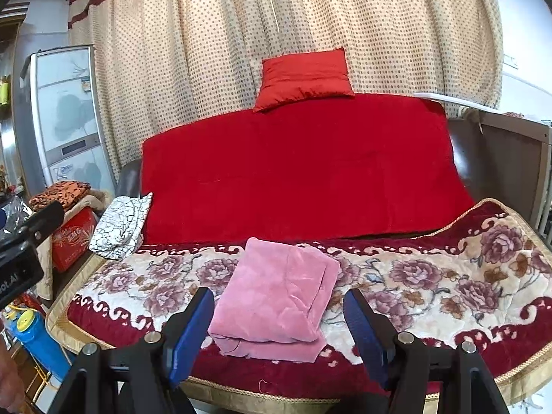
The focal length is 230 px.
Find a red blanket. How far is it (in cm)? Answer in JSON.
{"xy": [303, 173], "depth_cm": 79.6}
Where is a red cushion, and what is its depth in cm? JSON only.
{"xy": [305, 78], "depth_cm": 82.1}
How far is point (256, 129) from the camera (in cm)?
85.7
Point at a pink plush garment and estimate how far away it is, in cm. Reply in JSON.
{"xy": [278, 294], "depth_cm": 40.2}
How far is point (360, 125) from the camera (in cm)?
74.2
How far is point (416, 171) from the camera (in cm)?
68.5
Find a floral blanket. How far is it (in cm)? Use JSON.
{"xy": [443, 283], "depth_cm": 44.1}
